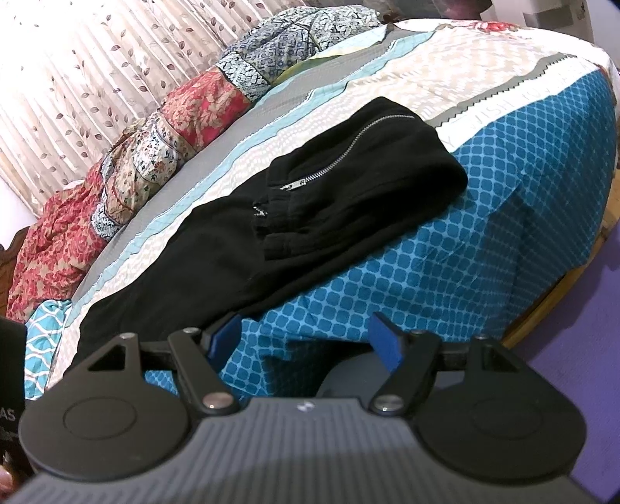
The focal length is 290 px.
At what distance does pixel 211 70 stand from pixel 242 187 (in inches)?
24.61

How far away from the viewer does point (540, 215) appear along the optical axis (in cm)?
20.0

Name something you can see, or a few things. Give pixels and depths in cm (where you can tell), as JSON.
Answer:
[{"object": "black pants", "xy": [318, 209], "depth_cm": 23.8}, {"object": "leaf-print curtain", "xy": [78, 58]}, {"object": "blue checked sheet", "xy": [484, 233], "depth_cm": 19.5}, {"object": "purple mat", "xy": [581, 337]}, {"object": "patchwork quilt", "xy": [163, 132], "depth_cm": 73.3}]

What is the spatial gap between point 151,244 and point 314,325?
482 millimetres

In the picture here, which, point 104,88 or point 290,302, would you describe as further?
point 104,88

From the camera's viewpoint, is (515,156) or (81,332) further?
(81,332)

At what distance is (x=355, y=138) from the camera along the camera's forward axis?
0.892 ft

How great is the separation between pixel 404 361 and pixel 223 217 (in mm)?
326

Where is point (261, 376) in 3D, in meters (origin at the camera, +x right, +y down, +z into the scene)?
(-0.036, 0.110, 0.226)

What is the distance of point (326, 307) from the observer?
220 mm

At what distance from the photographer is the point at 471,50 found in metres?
0.304

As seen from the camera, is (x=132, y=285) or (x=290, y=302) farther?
(x=132, y=285)

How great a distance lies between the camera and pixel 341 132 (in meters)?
0.284

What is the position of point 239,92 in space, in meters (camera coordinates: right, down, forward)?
(-0.186, -0.443, 0.734)

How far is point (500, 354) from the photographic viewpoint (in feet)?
0.224

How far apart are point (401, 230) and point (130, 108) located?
1.482m

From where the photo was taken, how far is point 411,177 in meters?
0.190

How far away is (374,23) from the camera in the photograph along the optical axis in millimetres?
625
